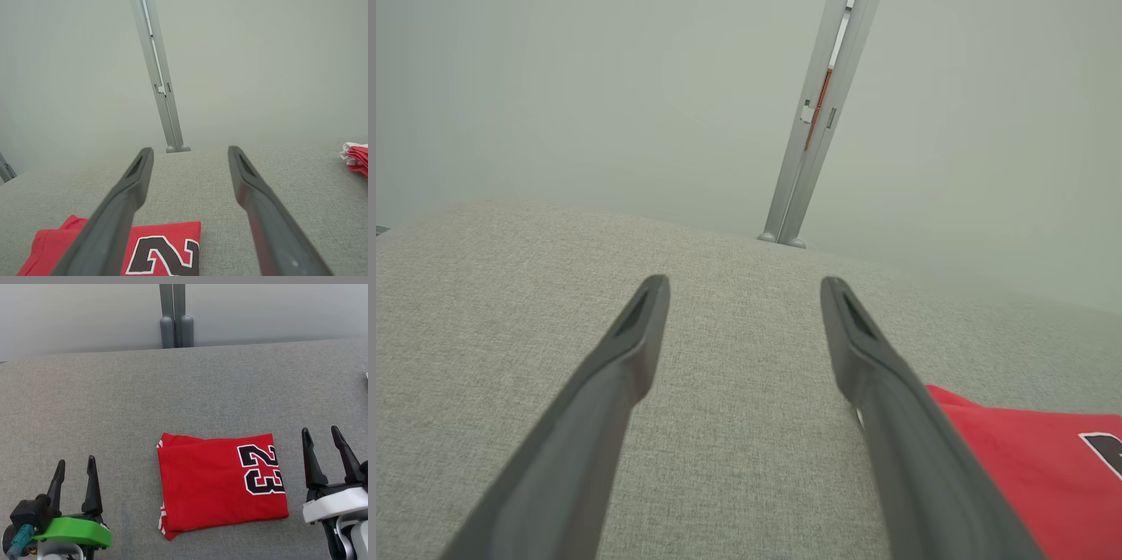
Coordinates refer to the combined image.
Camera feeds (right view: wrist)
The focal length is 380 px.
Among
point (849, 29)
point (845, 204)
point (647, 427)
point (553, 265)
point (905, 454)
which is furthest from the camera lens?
point (845, 204)

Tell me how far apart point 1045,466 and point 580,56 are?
76.7 cm

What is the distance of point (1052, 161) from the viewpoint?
0.714m

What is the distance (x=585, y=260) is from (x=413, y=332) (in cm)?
13.7

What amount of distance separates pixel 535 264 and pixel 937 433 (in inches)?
13.25

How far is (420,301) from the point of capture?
258 mm

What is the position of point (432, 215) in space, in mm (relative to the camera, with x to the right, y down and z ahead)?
(-332, -67, 372)

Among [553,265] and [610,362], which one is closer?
[610,362]

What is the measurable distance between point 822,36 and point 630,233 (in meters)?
0.466

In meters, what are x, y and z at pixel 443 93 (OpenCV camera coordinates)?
(-0.550, -0.336, 0.628)

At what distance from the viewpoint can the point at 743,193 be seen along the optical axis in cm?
74.2

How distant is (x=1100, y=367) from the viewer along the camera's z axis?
38.7 centimetres

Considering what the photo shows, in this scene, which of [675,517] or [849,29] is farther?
[849,29]

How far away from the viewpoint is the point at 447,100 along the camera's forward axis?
2.080 feet

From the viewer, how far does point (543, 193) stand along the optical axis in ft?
2.396

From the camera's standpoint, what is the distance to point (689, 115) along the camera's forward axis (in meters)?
0.661

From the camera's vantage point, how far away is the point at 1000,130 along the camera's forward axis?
0.683 m

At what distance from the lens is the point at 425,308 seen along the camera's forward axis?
0.254 meters

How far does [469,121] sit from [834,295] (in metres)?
0.833

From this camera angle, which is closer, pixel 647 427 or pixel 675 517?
pixel 675 517

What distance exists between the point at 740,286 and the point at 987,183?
63.8 centimetres

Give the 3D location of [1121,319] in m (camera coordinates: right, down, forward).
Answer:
(0.520, 0.055, 0.527)

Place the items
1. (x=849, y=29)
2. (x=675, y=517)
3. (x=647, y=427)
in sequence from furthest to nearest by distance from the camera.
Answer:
1. (x=849, y=29)
2. (x=647, y=427)
3. (x=675, y=517)
